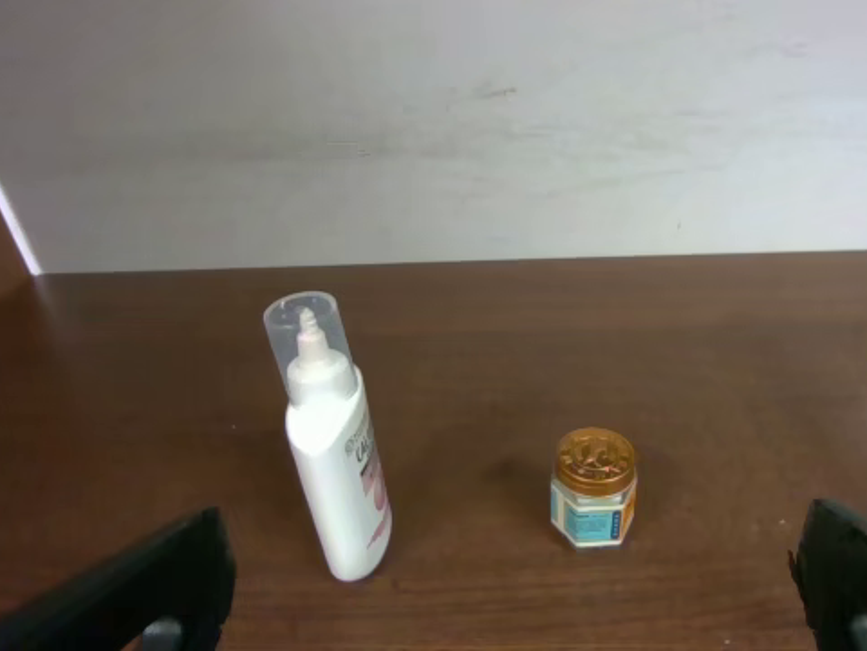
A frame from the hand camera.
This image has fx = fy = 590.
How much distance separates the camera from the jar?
278 mm

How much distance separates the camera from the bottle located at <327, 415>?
240 mm

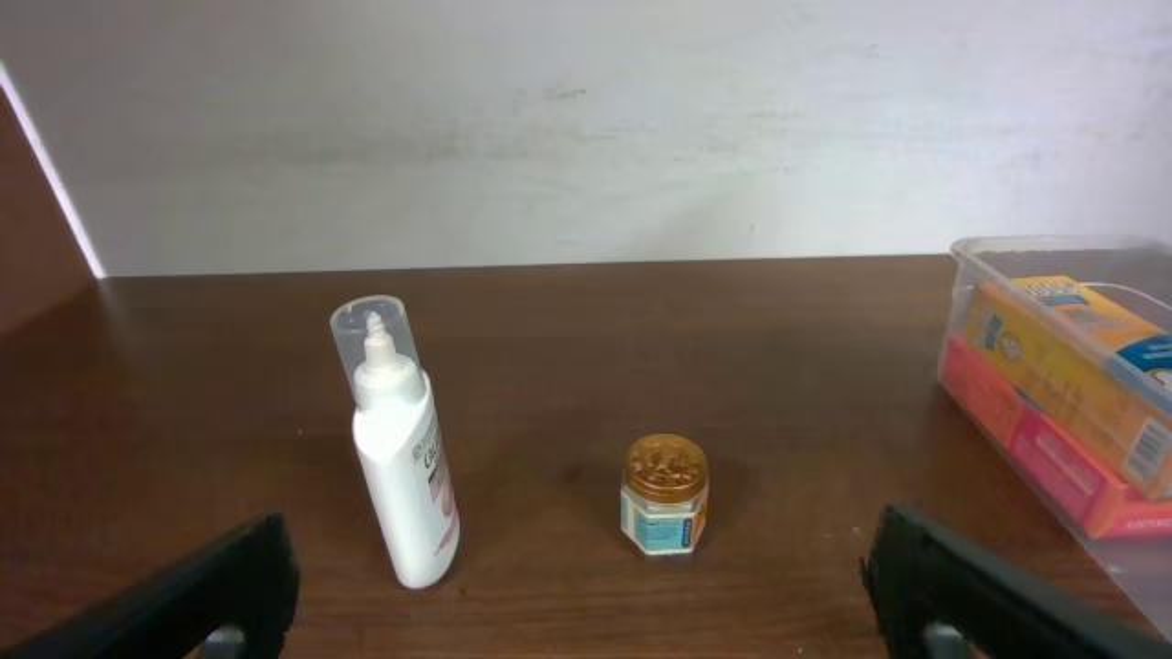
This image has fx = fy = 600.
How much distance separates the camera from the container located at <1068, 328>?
297 mm

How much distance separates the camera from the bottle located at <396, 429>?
240 mm

